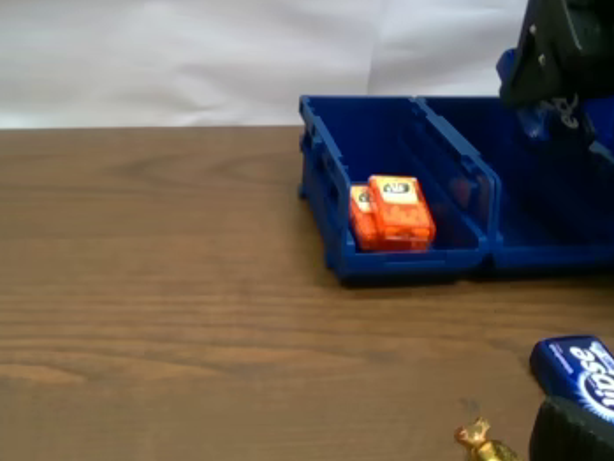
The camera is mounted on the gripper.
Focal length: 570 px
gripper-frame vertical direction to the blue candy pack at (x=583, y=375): down
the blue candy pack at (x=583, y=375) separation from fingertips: 27 centimetres
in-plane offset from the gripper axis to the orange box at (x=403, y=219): right: 9 centimetres, then down: 10 centimetres
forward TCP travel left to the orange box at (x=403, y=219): 28 centimetres
